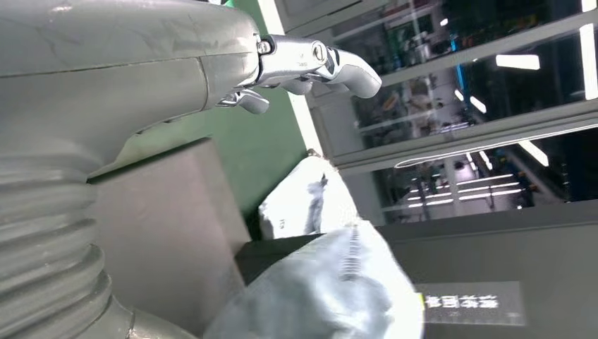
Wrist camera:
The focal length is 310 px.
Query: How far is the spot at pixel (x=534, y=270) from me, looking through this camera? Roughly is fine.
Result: 23 cm
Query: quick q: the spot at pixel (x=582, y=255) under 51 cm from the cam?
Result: yep
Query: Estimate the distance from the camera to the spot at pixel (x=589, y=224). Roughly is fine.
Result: 21 cm
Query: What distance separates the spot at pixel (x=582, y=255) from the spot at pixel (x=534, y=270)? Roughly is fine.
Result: 3 cm
